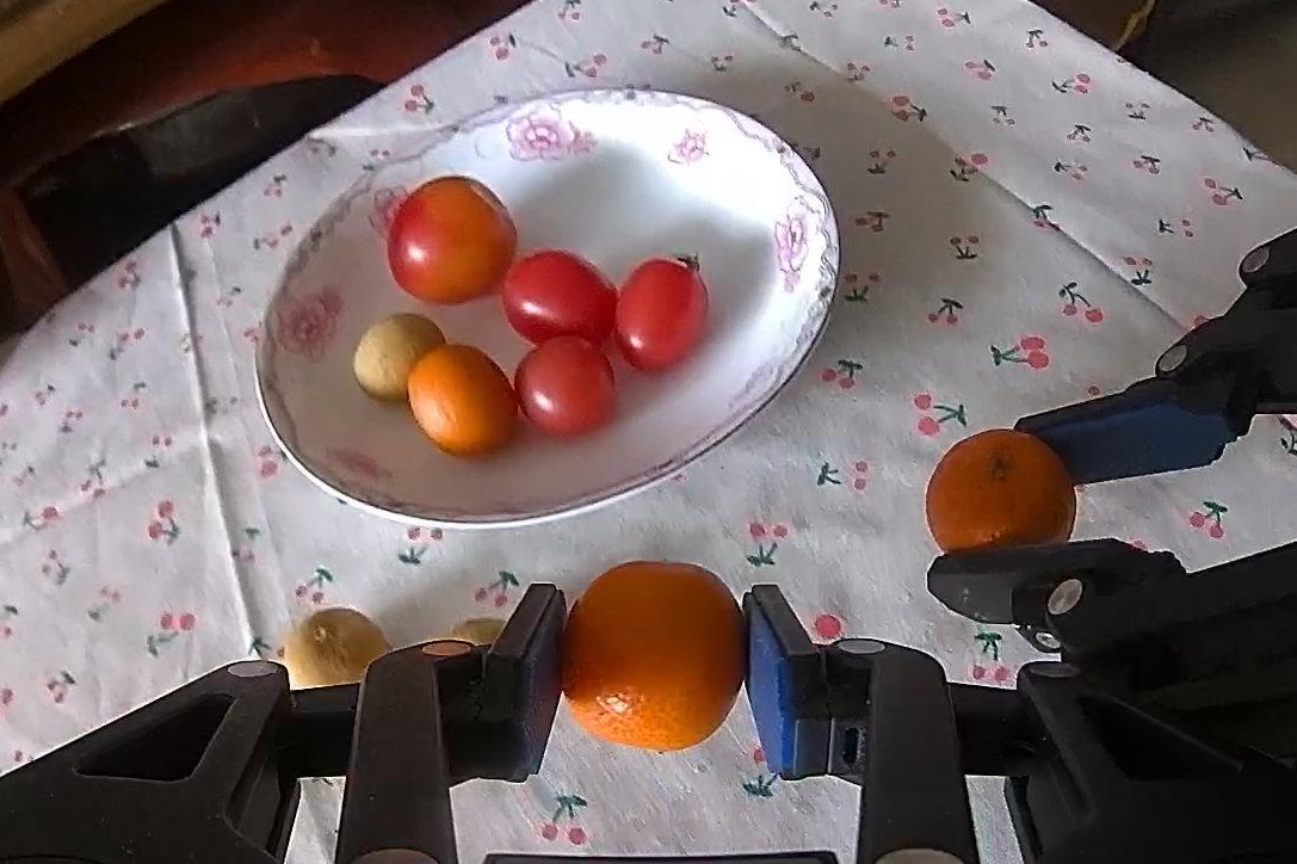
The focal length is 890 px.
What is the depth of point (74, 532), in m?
0.27
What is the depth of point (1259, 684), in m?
0.09
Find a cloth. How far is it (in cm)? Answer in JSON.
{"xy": [1045, 213], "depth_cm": 28.7}
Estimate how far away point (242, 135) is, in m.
0.43
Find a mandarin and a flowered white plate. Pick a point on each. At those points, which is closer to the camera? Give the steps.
Mandarin: at (654, 639), depth ≈ 14.0 cm
Flowered white plate: at (621, 180), depth ≈ 31.3 cm
Comparison: 14.0 < 31.3
Closer to the camera: mandarin
